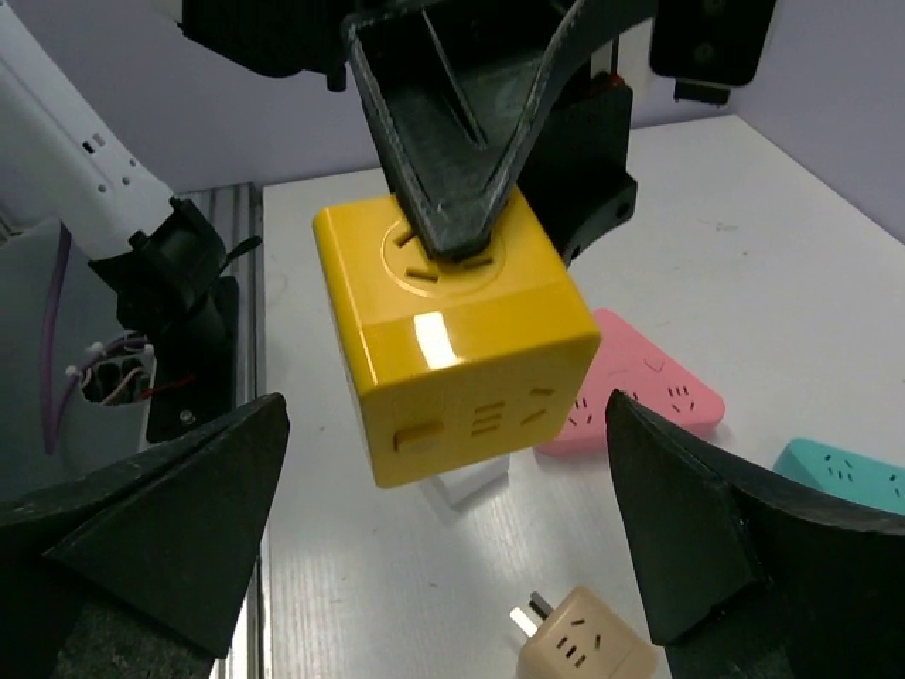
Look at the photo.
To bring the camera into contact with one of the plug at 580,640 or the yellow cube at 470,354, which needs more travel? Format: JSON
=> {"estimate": "the plug"}
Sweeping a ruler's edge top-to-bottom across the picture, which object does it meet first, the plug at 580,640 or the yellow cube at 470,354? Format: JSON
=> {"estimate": "the yellow cube"}
